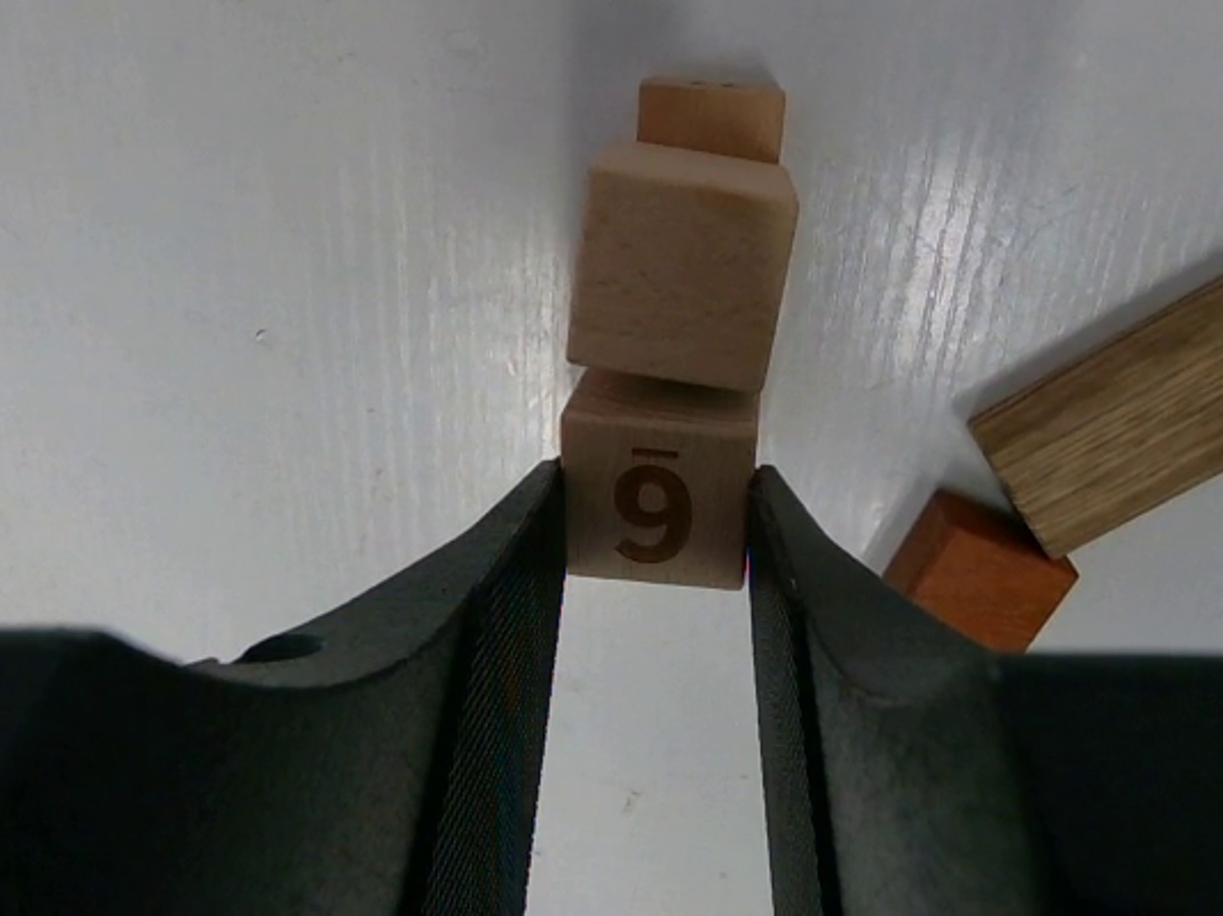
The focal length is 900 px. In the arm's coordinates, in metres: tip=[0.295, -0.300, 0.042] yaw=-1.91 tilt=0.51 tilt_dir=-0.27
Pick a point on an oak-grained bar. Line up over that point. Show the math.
Oak-grained bar: pixel (1150, 408)
Spot straight below the gripper: (657, 478)
Gap right in the picture ≈ 0.089 m
Gap up in the picture ≈ 0.006 m
Picture right, in the arm's axes = (cos(yaw), sin(yaw)) = (cos(-1.91), sin(-1.91)) = (-0.333, -0.943)
Picture up, in the arm's axes = (-sin(yaw), cos(yaw)) = (0.943, -0.333)
Move = gap right × picture right + gap up × picture up = 0.089 × (-0.333, -0.943) + 0.006 × (0.943, -0.333) = (-0.024, -0.086) m
Goal = tip + move = (0.295, -0.300) + (-0.024, -0.086) = (0.271, -0.386) m
Length of the move = √((-0.024)² + (-0.086)²) = 0.089 m
Lined up already (within 0.02 m)? 0.089 ≥ 0.02, so no
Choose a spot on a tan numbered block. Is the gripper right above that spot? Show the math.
Tan numbered block: pixel (658, 470)
Spot straight below the gripper: (657, 478)
Gap right in the picture ≈ 0.001 m
Gap up in the picture ≈ 0.008 m
Picture right, in the arm's axes = (cos(yaw), sin(yaw)) = (cos(-1.91), sin(-1.91)) = (-0.333, -0.943)
Picture up, in the arm's axes = (-sin(yaw), cos(yaw)) = (0.943, -0.333)
Move = gap right × picture right + gap up × picture up = 0.001 × (-0.333, -0.943) + 0.008 × (0.943, -0.333) = (0.007, -0.004) m
Goal = tip + move = (0.295, -0.300) + (0.007, -0.004) = (0.302, -0.304) m
Length of the move = √(0.007² + (-0.004)²) = 0.008 m
Lined up (within 0.02 m)? 0.008 < 0.02, so yes
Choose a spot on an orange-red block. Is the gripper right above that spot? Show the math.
Orange-red block: pixel (981, 569)
Spot straight below the gripper: (657, 478)
Gap right in the picture ≈ 0.063 m
Gap up in the picture ≈ -0.030 m
Picture right, in the arm's axes = (cos(yaw), sin(yaw)) = (cos(-1.91), sin(-1.91)) = (-0.333, -0.943)
Picture up, in the arm's axes = (-sin(yaw), cos(yaw)) = (0.943, -0.333)
Move = gap right × picture right + gap up × picture up = 0.063 × (-0.333, -0.943) + (-0.030) × (0.943, -0.333) = (-0.049, -0.049) m
Goal = tip + move = (0.295, -0.300) + (-0.049, -0.049) = (0.246, -0.349) m
Length of the move = √((-0.049)² + (-0.049)²) = 0.069 m
Lined up (within 0.02 m)? 0.069 ≥ 0.02, so no
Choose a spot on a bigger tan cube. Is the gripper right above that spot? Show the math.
Bigger tan cube: pixel (681, 259)
Spot straight below the gripper: (657, 478)
Gap right in the picture ≈ 0.005 m
Gap up in the picture ≈ 0.040 m
Picture right, in the arm's axes = (cos(yaw), sin(yaw)) = (cos(-1.91), sin(-1.91)) = (-0.333, -0.943)
Picture up, in the arm's axes = (-sin(yaw), cos(yaw)) = (0.943, -0.333)
Move = gap right × picture right + gap up × picture up = 0.005 × (-0.333, -0.943) + 0.040 × (0.943, -0.333) = (0.036, -0.018) m
Goal = tip + move = (0.295, -0.300) + (0.036, -0.018) = (0.331, -0.318) m
Length of the move = √(0.036² + (-0.018)²) = 0.040 m
Lined up (within 0.02 m)? 0.040 ≥ 0.02, so no
